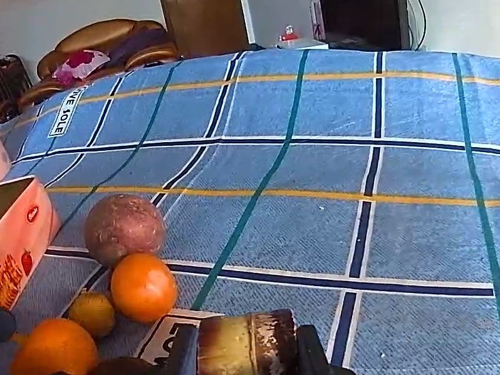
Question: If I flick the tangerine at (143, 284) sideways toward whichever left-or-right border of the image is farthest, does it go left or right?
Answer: Right.

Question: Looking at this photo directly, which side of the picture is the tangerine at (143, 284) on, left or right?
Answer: Left.

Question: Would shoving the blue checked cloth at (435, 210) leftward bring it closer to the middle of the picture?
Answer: Yes.

